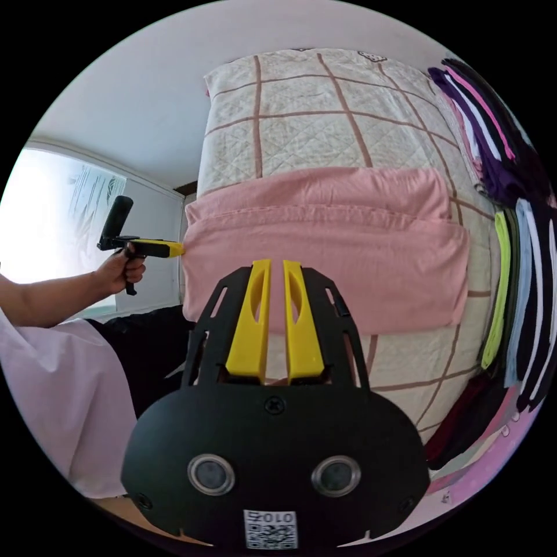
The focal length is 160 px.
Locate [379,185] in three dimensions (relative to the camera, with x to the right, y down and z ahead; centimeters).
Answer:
(14.4, -14.3, 18.4)

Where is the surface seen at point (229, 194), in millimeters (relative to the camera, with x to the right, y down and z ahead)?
(-85, -152, 244)

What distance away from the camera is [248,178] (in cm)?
25.6

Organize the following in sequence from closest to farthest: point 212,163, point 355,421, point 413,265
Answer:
point 355,421 → point 413,265 → point 212,163

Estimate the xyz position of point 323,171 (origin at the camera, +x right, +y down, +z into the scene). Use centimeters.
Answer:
(6.8, -17.3, 21.0)

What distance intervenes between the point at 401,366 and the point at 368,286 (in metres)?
0.17

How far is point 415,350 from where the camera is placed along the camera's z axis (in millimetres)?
213

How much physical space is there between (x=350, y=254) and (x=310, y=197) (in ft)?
0.33

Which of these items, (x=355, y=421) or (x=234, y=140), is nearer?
(x=355, y=421)

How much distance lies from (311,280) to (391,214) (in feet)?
0.63

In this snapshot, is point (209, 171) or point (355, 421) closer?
point (355, 421)

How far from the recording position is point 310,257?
230mm

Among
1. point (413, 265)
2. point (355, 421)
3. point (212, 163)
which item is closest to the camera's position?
point (355, 421)

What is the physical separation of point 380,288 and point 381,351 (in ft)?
0.36

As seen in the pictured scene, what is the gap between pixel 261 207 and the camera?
0.24m

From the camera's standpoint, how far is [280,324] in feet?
0.82

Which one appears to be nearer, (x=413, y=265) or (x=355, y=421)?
(x=355, y=421)

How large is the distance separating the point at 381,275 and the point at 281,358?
0.21 meters

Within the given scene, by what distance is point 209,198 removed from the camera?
257 millimetres

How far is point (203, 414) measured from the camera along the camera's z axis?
0.04m

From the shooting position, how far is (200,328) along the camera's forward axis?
7.2 cm

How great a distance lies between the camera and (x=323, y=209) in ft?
0.71

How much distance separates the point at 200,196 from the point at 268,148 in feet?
0.54
